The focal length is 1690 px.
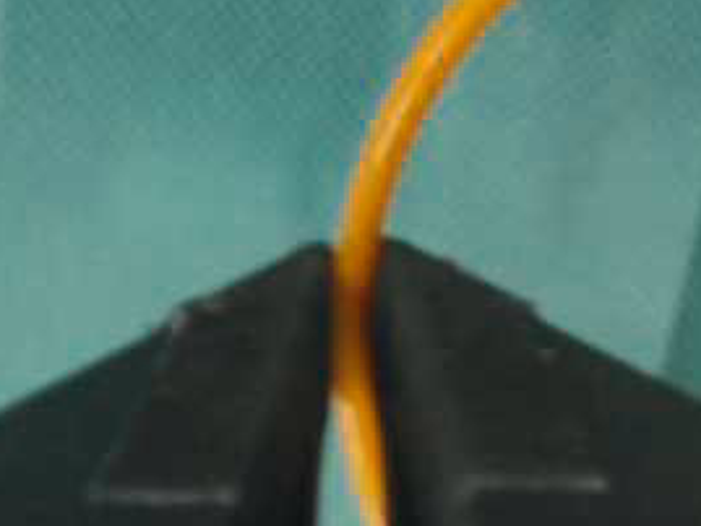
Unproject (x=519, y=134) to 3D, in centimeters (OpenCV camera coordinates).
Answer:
(2.0, -1.5, 19.5)

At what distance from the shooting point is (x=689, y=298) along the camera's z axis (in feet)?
0.662

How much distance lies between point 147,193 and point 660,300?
0.204 feet

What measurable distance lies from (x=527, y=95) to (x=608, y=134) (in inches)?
0.41

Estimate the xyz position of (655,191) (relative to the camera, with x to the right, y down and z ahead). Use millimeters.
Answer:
(35, -8, 197)

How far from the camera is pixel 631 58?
0.191m

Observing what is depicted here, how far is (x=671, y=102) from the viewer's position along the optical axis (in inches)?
7.60

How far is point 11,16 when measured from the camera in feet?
0.627

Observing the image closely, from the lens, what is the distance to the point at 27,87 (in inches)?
7.65

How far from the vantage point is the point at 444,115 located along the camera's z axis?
194 mm

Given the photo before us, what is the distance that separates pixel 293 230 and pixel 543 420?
0.103m

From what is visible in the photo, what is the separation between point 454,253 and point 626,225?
20mm

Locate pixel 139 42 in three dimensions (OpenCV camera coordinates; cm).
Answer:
(-2.4, -2.5, 19.2)

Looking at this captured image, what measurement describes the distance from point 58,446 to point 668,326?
0.123 m

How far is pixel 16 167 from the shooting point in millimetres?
198

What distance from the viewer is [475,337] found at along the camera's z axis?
117 mm

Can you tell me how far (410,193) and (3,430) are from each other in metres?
0.107

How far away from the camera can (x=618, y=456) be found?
94 millimetres
